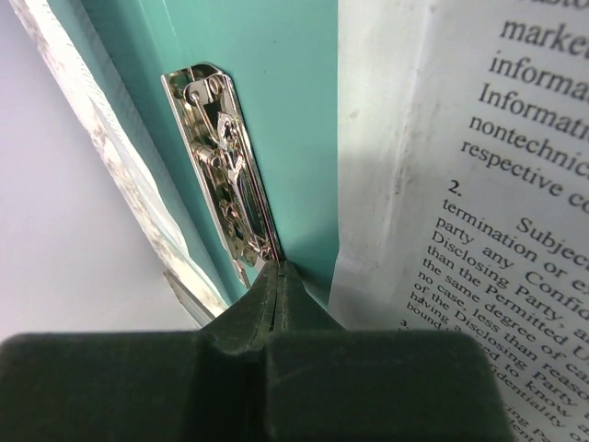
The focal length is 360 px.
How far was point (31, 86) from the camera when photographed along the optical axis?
1.581 ft

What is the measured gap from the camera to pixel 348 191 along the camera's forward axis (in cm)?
9.1

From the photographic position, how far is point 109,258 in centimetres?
59.1

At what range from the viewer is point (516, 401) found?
8.0 centimetres

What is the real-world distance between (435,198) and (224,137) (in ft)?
0.257

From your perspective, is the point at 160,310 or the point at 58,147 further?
the point at 160,310

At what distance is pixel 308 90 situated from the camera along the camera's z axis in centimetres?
8.3

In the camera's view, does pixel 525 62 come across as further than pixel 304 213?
No

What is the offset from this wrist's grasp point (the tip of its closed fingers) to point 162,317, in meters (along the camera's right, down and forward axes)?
(-0.244, 0.155, 0.519)

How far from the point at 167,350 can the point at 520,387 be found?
0.258 ft

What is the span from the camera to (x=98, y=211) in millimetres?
564

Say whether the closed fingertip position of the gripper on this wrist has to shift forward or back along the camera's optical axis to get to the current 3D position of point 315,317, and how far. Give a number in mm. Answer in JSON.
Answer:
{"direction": "back", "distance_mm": 61}

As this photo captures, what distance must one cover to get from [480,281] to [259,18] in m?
0.075

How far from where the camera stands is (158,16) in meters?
0.122

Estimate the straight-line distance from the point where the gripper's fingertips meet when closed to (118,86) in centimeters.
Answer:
11.3

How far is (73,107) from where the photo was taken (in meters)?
0.496

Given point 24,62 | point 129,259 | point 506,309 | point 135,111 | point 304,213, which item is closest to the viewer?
point 506,309

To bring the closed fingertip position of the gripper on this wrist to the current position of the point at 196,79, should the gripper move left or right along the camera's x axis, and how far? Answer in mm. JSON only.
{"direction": "left", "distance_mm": 26}

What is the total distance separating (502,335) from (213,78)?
0.102 meters

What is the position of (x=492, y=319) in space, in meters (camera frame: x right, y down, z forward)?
(0.040, 0.020, 0.074)

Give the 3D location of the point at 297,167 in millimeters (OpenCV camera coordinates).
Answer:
(0, -16, 104)

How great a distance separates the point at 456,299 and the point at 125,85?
0.537ft

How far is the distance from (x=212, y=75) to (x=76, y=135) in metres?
0.516

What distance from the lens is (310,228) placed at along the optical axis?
0.116 m

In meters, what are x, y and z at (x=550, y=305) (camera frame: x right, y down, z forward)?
(0.044, 0.014, 0.062)

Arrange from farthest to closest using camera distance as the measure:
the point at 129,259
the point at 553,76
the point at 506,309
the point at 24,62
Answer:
the point at 129,259 > the point at 24,62 > the point at 506,309 > the point at 553,76

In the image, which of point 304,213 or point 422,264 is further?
point 304,213
